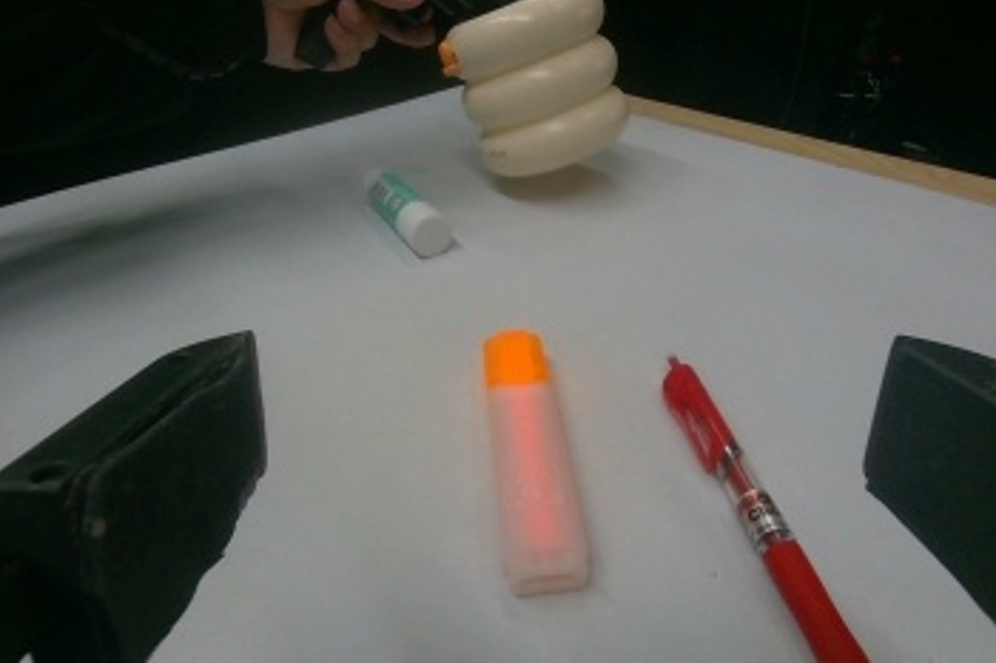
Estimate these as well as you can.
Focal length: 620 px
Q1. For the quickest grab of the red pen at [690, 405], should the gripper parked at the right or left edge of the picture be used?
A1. Right

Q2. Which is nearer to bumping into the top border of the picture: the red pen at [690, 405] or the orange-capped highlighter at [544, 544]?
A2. The red pen

